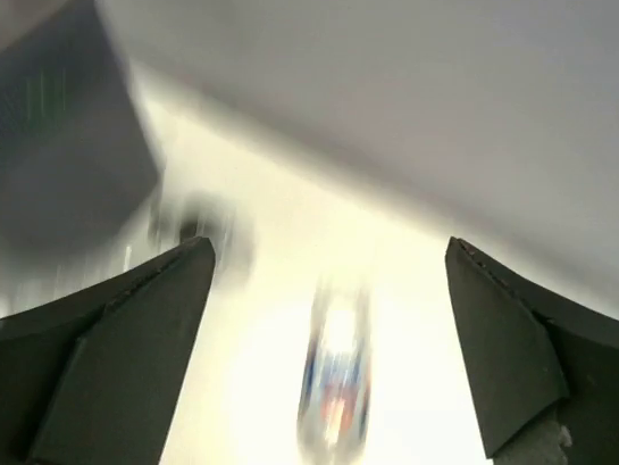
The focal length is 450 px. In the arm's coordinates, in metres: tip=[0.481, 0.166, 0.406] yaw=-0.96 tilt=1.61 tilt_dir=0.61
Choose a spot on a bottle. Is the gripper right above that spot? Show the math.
Bottle: at (336, 387)
Spot straight below the gripper: below the picture
Gap right in the picture ~ 0.002 m
Gap up in the picture ~ 0.072 m
Picture right, in the arm's axes = (cos(yaw), sin(yaw)) = (cos(-0.96), sin(-0.96)) = (0.574, -0.819)
Picture up, in the arm's axes = (-sin(yaw), cos(yaw)) = (0.819, 0.574)
Move = gap right * picture right + gap up * picture up = 0.002 * (0.574, -0.819) + 0.072 * (0.819, 0.574) = (0.060, 0.040) m
Target = tip + move = (0.481, 0.166) + (0.060, 0.040) = (0.541, 0.206) m
Distance to move = sqrt(0.060**2 + 0.040**2) = 0.072 m
Lined up (within 0.02 m)? 0.072 >= 0.02, so no
